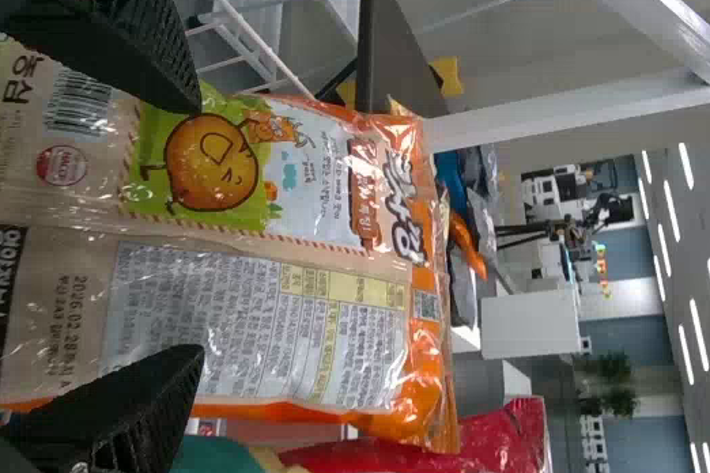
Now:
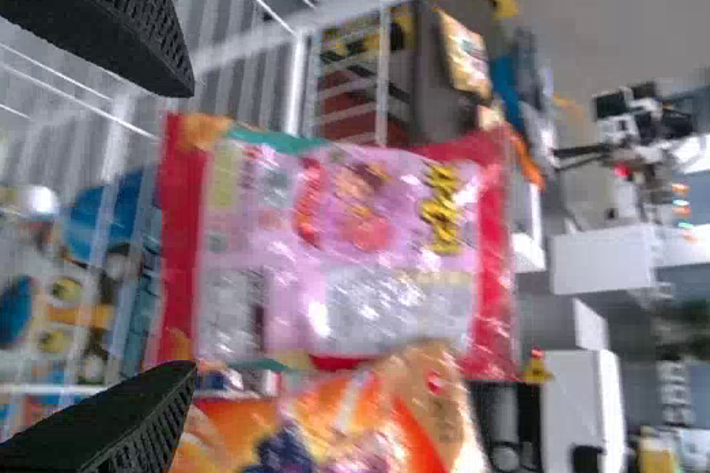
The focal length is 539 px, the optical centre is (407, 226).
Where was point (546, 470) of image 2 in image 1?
out of view
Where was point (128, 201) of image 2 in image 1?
out of view
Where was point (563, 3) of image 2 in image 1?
[507, 83]
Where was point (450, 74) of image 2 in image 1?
hidden
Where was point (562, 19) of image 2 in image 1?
[505, 99]
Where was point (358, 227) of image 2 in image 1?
out of view
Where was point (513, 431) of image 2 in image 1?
out of view
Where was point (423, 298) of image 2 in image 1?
out of view
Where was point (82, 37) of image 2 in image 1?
on the gripper
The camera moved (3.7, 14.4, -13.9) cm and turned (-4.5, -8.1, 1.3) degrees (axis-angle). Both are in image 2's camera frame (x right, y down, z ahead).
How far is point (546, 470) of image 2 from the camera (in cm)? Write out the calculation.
In image 1: out of view, so can't triangulate
Depth: about 299.1 cm
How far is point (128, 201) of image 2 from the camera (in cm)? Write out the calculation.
In image 1: out of view, so can't triangulate
Depth: about 43.0 cm
